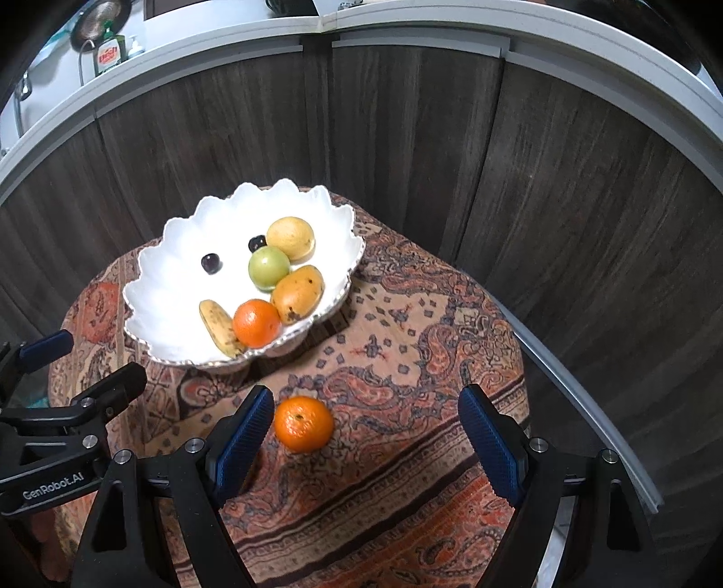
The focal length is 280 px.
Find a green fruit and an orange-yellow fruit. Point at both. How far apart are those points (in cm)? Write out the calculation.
Green fruit: pixel (269, 264), depth ≈ 28.4 cm
Orange-yellow fruit: pixel (302, 419), depth ≈ 19.4 cm
Offset across the image ≈ 14.2 cm
Depth offset = 28.4 − 19.4 = 9.0 cm
Total distance = √(offset across the image² + depth offset²) = √(14.2² + 9.0²) = 16.8 cm
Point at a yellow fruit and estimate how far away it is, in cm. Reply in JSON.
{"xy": [289, 233], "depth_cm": 30.1}
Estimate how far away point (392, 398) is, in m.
0.243
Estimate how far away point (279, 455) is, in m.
0.208
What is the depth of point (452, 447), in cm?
21.3
